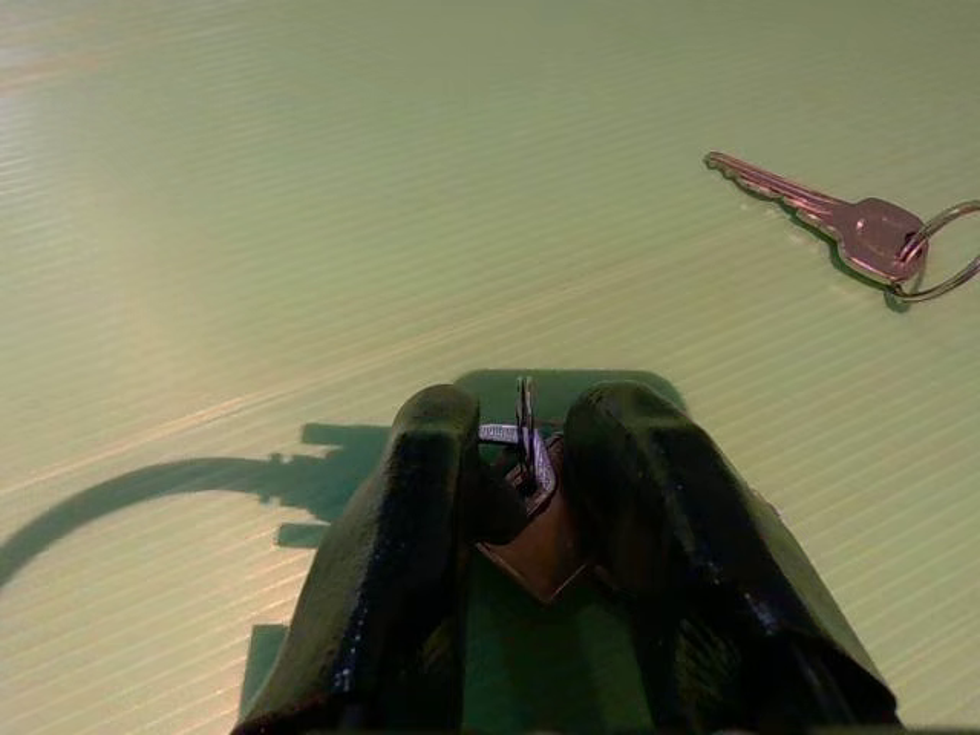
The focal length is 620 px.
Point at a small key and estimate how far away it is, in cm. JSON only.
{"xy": [868, 230], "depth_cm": 13.6}
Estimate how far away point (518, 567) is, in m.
0.100
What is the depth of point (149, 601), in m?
0.097
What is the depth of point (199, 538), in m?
0.102
